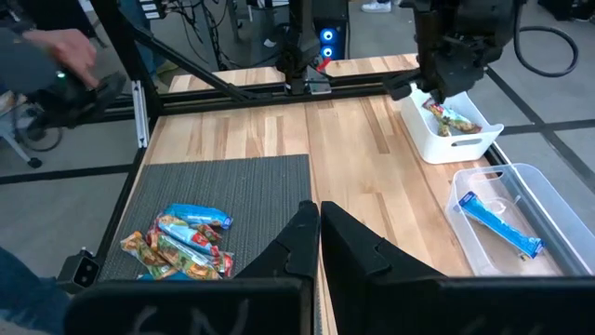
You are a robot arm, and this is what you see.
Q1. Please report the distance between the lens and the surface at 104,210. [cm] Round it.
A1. about 162 cm

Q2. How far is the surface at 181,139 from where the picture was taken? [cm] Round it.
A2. about 71 cm

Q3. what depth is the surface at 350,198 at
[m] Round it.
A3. about 0.56 m

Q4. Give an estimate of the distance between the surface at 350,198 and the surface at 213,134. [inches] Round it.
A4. about 14 in

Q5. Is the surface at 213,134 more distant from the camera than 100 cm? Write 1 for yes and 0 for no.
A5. 0

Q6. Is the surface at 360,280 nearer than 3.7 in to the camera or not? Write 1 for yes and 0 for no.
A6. 1

